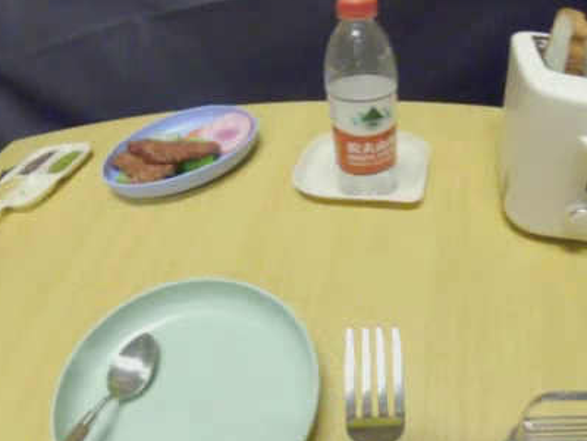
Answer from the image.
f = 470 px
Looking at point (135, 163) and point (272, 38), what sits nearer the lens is point (135, 163).
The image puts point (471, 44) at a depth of 0.680 m.
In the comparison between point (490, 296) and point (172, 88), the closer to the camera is point (490, 296).
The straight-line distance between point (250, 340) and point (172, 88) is 0.674 m.
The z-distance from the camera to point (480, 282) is 0.365 m.
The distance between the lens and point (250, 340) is 0.351 m.
